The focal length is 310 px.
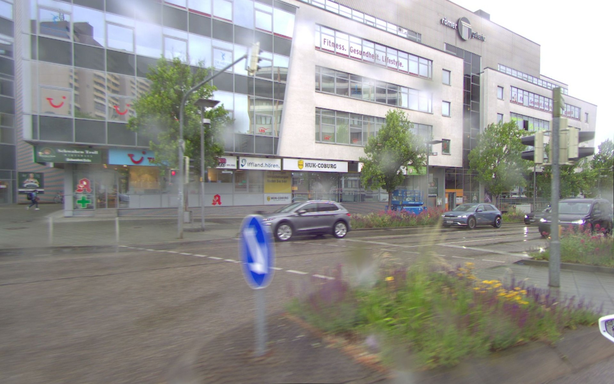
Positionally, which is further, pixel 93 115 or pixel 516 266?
pixel 93 115

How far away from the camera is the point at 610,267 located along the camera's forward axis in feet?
22.6

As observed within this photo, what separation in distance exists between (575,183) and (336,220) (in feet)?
155

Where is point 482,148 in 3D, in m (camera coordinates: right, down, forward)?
(22.83, -5.83, 41.59)

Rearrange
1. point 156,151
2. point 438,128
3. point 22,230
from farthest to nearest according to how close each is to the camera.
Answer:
point 438,128
point 156,151
point 22,230

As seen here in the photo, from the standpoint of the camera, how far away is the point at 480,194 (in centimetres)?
4384

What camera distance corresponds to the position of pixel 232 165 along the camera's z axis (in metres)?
23.8

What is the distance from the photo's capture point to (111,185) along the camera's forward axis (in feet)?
70.1

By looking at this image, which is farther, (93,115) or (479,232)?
(93,115)

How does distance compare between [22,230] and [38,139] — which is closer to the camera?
[22,230]

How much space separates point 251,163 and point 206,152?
19.0ft

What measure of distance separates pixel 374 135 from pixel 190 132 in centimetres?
1638

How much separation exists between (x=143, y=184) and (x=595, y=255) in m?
23.6

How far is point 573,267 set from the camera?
23.5 ft

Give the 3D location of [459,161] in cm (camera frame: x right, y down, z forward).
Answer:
(1832, -391, 3846)

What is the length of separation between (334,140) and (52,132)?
20061 millimetres

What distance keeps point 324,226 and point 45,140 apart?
16.7 m

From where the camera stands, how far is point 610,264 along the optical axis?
6.87 metres

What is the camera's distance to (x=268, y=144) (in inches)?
981

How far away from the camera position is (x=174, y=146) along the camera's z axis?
15960mm

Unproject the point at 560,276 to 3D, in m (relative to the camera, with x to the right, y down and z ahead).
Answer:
(5.27, 1.65, 6.62)

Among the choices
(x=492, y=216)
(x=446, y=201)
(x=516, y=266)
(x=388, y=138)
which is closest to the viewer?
(x=516, y=266)

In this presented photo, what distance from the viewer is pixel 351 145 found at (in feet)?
97.2
